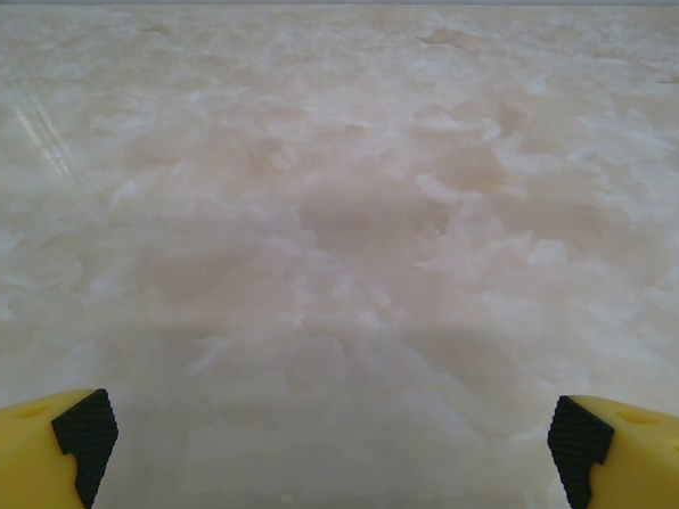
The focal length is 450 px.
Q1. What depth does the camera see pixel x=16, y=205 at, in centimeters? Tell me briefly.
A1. Roughly 21.6 cm from the viewpoint.

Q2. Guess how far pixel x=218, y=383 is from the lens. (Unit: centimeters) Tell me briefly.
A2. That's 16.2 cm.

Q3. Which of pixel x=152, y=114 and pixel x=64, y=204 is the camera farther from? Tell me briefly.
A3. I'd go with pixel x=152, y=114.

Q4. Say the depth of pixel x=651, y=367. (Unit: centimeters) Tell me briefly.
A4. It's roughly 17.0 cm from the lens.

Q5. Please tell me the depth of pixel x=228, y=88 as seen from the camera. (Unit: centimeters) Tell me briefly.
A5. Roughly 28.2 cm from the viewpoint.

